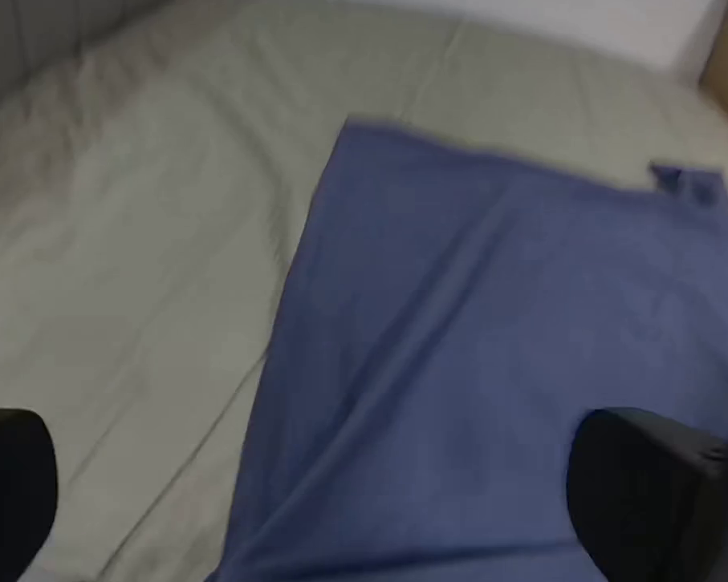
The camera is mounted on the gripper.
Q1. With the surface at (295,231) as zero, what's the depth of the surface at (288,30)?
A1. It's 29.4 cm deeper.

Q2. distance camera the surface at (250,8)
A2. Close to 74.0 cm.

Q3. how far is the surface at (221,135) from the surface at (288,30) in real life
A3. Straight line: 35.8 cm.

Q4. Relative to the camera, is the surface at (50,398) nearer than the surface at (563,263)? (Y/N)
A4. Y.

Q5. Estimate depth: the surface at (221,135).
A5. Somewhere near 45.8 cm.

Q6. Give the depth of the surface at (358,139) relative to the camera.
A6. It's roughly 48.8 cm from the lens.

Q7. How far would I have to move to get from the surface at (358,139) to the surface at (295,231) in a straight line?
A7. Best guess: 16.2 cm.

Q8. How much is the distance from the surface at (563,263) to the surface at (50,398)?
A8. Straight line: 44.0 cm.

